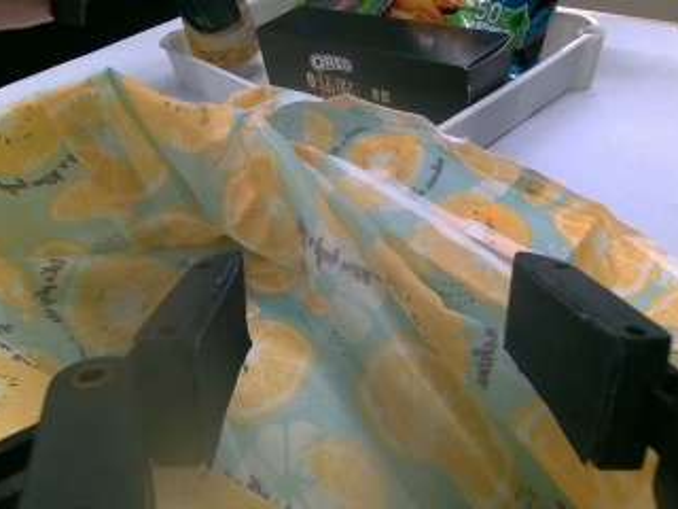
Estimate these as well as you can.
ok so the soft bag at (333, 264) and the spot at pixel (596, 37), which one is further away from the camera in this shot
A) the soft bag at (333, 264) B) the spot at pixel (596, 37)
B
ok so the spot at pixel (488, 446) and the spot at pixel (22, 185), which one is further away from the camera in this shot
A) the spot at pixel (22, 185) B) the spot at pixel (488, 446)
A
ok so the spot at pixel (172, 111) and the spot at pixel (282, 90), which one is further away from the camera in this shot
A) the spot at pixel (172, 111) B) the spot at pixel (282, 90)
B
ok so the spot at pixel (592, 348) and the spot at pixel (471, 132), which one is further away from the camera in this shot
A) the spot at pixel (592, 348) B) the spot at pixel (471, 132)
B
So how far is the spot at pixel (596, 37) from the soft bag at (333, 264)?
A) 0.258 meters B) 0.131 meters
A
